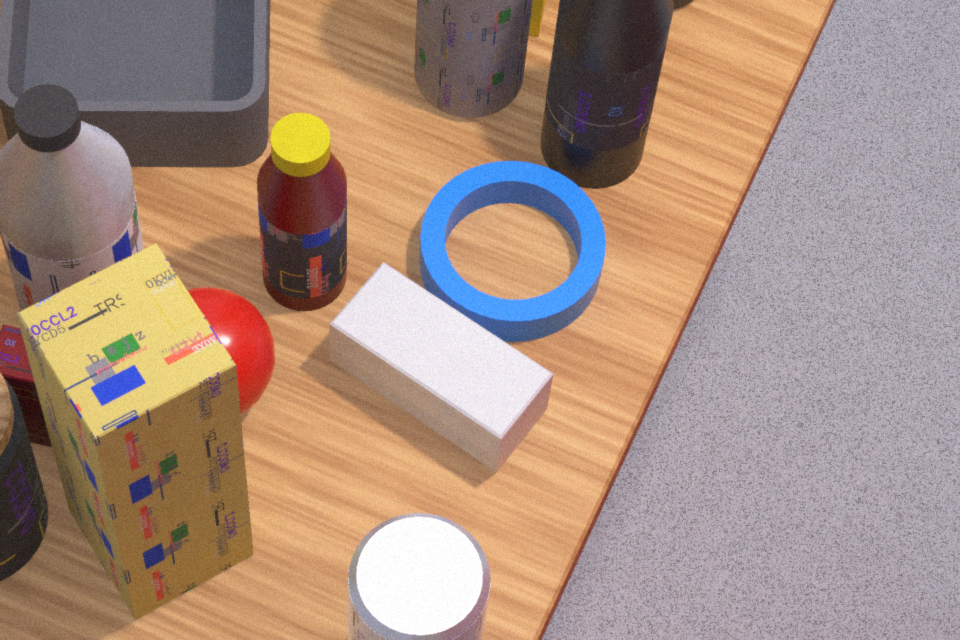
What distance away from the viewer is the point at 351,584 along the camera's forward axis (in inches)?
41.12

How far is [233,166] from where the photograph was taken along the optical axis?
1.29 metres

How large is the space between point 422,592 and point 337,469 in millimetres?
174

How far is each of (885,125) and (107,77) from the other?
3.911 feet

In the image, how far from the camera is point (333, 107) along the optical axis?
51.63 inches

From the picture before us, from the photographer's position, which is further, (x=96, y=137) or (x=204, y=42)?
(x=204, y=42)

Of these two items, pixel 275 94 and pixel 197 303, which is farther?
pixel 275 94

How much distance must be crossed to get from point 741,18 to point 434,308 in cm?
29.6

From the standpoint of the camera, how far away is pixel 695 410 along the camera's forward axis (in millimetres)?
2152

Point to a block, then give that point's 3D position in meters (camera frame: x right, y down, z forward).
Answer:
(440, 366), at (-0.021, 0.024, 1.185)

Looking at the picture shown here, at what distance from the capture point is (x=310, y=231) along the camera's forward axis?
1172 mm

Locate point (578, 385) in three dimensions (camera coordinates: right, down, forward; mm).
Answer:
(54, 36, 1234)

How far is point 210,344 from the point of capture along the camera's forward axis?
99.0 cm

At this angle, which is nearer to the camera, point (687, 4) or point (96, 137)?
point (96, 137)

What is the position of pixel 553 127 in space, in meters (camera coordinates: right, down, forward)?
(0.041, -0.108, 1.265)

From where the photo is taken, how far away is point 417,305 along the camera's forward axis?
1.20 metres

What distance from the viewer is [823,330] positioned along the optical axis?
2.20 metres

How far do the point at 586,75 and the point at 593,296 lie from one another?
0.13 meters

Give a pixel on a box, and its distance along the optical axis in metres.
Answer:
(143, 427), 0.984 metres
